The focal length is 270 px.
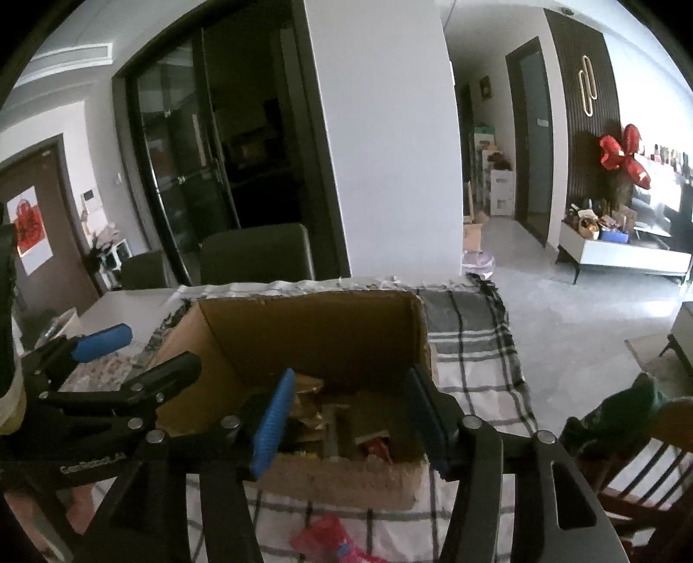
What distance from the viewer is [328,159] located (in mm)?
1115

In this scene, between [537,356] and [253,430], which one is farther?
[537,356]

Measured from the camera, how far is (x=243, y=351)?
0.292 meters

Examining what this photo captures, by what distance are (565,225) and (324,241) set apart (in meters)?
1.870

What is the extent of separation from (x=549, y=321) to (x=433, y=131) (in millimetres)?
1259

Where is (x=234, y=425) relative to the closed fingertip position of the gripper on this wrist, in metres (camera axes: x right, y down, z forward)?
(-0.039, 0.004, -0.056)

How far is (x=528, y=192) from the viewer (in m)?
2.427

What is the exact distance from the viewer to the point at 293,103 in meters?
1.116

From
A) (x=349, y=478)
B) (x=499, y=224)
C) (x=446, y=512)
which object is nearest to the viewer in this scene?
(x=349, y=478)

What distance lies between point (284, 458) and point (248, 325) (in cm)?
17.5

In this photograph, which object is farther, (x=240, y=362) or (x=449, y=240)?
(x=449, y=240)

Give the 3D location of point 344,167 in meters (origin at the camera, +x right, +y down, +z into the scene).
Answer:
(-0.027, -0.604, 1.127)

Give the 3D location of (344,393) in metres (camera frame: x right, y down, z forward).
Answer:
(-0.008, 0.111, 0.302)

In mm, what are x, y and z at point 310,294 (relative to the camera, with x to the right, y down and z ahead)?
(-36, -4, 239)

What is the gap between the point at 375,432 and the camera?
25.3 cm

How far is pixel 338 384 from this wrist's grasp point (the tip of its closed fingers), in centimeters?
18.4

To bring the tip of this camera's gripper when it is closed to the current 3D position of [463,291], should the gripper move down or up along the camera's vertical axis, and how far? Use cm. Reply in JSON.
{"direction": "up", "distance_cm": 4.9}

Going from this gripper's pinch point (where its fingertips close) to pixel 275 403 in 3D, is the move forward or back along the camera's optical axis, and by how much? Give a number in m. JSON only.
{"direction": "back", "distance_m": 0.039}

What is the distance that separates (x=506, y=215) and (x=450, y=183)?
2369mm

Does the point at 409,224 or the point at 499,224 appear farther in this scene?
the point at 499,224

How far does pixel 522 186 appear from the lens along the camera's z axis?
2469 mm

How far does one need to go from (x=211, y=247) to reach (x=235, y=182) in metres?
0.944

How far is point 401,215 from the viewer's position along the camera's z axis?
121.6 centimetres

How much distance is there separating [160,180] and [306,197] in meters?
1.130

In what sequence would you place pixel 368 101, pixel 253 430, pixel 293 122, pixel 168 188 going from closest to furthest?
pixel 253 430
pixel 368 101
pixel 293 122
pixel 168 188

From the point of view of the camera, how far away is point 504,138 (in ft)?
8.334

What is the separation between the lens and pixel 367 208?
122.4 centimetres
